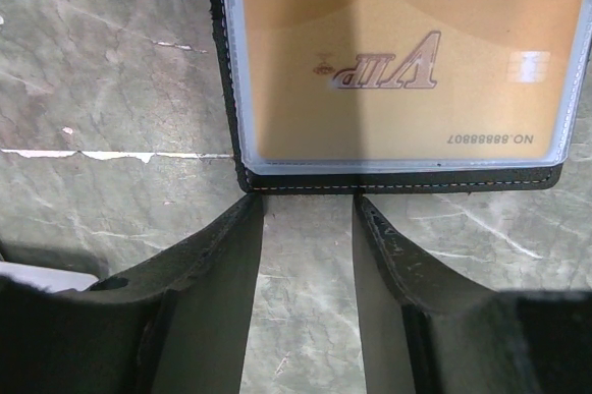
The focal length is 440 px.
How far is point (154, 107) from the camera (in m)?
0.14
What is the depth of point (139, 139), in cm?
14.3
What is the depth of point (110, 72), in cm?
13.2
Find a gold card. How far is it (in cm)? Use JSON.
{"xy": [411, 52], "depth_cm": 11.6}
